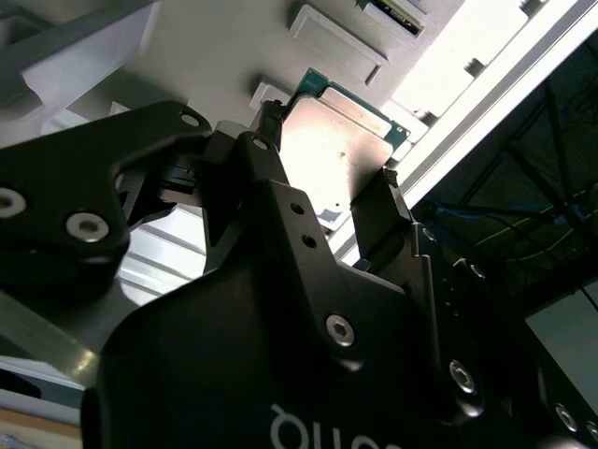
Input: Can you tell if the surface at 435,146 is closer to the camera than the surface at 334,310? Reply YES or NO.
Output: NO
Input: depth check: the surface at 249,419 beyond the surface at 538,251? Reply YES or NO.
Output: NO
Input: Are the camera and the surface at 372,308 separated by more than 4.7 cm? Reply YES or NO.
Output: YES
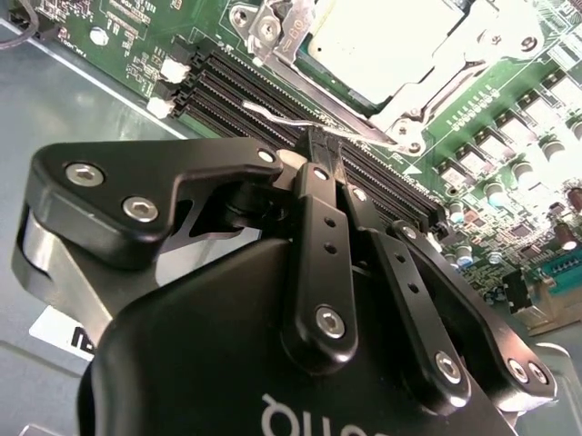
Input: Can you tell if the surface at 51,234 is closer to the camera than the surface at 406,30? Reply YES or NO.
Output: YES
Input: depth check: the surface at 526,247 beyond the surface at 165,201? Reply YES or NO.
Output: YES
Input: Are the camera and the surface at 372,64 separated by more than 7.9 cm? Reply YES or NO.
Output: YES
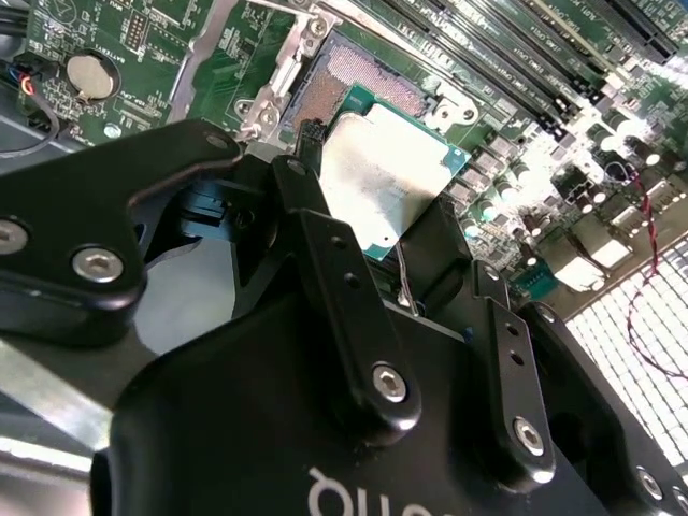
Input: Can you tell if the surface at 622,285 is closer to the camera than the surface at 367,268? Reply YES or NO.
Output: NO
Input: depth check: the surface at 294,18 beyond the surface at 559,157? Reply YES or NO.
Output: NO
Input: Are the camera and the surface at 86,116 separated by more than 40 cm? Reply YES or NO.
Output: NO
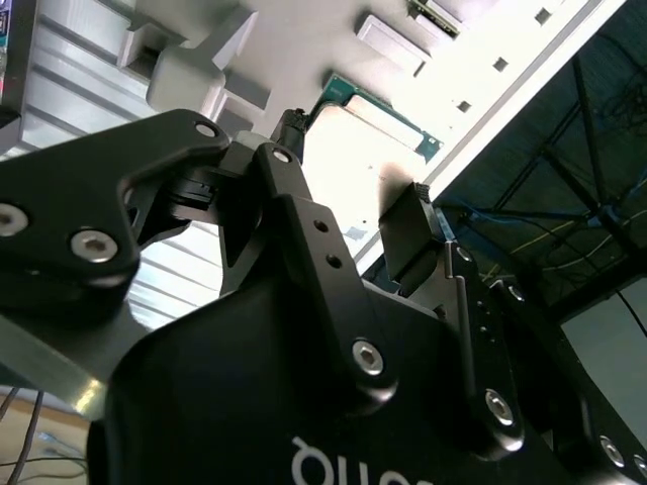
Input: Can you tell if the surface at 267,199 is closer to the camera than the surface at 595,74? Reply YES or NO.
Output: YES
Input: depth check: the surface at 181,381 beyond the surface at 169,188? Reply YES or NO.
Output: NO
Input: Are the camera and the surface at 503,135 separated by more than 200 cm? Reply YES or NO.
Output: NO
